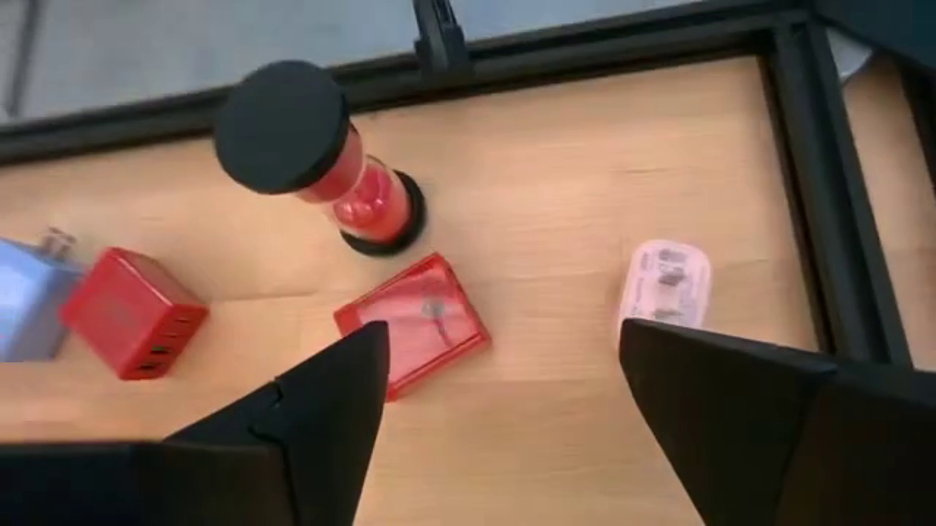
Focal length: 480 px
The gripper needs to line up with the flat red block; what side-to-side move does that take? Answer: Left by 3.3 cm
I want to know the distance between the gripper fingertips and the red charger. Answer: Roughly 21.4 cm
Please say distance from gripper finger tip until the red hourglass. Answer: Roughly 8.2 cm
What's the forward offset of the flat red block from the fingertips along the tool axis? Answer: Roughly 8.6 cm
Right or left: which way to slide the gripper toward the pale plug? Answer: Right
